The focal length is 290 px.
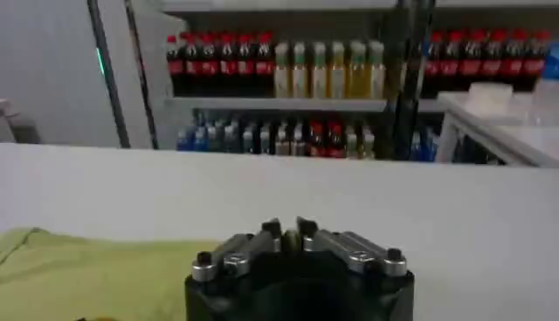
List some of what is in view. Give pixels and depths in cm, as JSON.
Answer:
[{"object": "green cloth", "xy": [96, 276], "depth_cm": 23.2}]

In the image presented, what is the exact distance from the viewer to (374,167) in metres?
0.424

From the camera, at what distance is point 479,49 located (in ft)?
3.349

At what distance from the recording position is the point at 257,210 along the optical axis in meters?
0.323

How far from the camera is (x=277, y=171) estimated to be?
411 millimetres

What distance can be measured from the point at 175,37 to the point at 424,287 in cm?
121.6

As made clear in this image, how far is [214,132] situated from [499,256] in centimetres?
110.6

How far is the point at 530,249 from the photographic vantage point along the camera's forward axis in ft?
0.851

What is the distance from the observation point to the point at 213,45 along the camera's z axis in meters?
1.122

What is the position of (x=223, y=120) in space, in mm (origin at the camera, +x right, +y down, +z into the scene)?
(-278, -210, 1345)

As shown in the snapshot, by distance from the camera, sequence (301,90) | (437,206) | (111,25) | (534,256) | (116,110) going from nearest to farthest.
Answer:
(534,256) → (437,206) → (301,90) → (111,25) → (116,110)

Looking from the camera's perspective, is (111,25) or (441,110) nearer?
(441,110)

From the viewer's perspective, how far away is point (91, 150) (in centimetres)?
49.7

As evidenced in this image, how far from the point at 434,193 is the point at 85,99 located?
220.4 centimetres

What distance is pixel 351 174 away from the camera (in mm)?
400

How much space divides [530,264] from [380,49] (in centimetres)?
96.0

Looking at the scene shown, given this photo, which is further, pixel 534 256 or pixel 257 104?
pixel 257 104

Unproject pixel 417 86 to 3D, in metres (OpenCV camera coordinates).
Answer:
(0.454, -0.268, 0.974)
